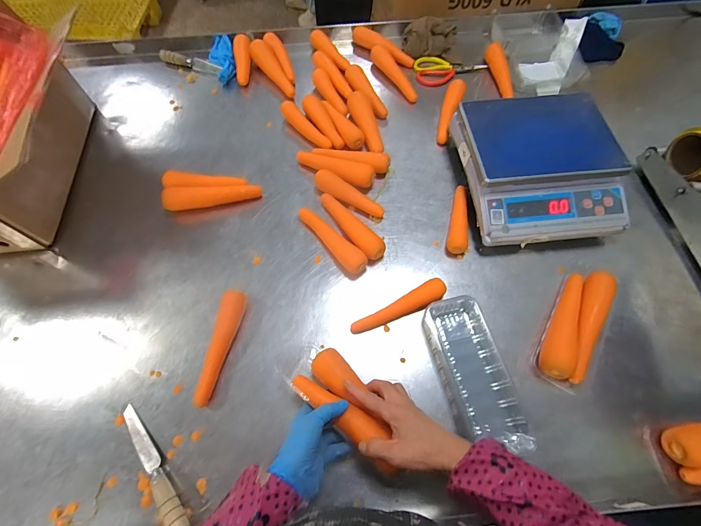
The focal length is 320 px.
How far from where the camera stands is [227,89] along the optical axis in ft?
2.776

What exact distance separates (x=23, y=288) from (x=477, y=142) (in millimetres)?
897

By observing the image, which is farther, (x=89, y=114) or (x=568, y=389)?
(x=89, y=114)

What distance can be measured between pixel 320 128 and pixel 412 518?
71.5 centimetres

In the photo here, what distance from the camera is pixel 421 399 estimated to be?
523 millimetres

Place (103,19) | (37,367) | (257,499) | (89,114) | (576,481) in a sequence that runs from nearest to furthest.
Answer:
(257,499)
(576,481)
(37,367)
(89,114)
(103,19)

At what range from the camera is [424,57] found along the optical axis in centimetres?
86.7

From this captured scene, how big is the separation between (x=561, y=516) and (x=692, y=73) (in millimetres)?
1362

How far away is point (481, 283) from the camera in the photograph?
1.996ft

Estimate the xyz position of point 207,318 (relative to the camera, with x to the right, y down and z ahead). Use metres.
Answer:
(-0.259, 0.100, 0.584)

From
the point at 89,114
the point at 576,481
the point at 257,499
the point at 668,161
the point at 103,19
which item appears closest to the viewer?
the point at 257,499

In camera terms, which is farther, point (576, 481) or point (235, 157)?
point (235, 157)

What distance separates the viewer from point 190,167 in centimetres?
73.6

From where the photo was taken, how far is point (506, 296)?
600 mm

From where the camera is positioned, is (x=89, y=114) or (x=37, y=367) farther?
(x=89, y=114)

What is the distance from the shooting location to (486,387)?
1.695ft

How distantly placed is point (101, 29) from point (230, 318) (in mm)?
2565

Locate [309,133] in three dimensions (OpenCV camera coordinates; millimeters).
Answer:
(-95, -302, 752)

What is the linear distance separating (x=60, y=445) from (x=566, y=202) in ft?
3.135

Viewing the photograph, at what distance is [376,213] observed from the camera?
661mm

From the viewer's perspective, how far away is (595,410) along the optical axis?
1.670 ft

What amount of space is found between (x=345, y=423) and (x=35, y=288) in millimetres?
634

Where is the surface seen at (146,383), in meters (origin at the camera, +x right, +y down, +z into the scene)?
(-0.339, 0.201, 0.537)
